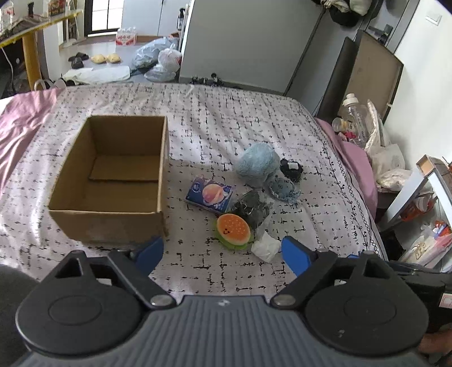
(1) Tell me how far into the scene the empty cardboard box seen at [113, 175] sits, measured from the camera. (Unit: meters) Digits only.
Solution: 0.340
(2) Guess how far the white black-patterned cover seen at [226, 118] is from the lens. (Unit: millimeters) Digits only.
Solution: 538
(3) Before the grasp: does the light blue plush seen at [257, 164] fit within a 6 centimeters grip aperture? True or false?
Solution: false
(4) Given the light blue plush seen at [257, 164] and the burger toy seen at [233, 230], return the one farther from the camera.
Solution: light blue plush
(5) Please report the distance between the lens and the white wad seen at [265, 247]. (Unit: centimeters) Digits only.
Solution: 30.9
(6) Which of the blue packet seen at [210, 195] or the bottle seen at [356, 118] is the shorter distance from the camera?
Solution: blue packet
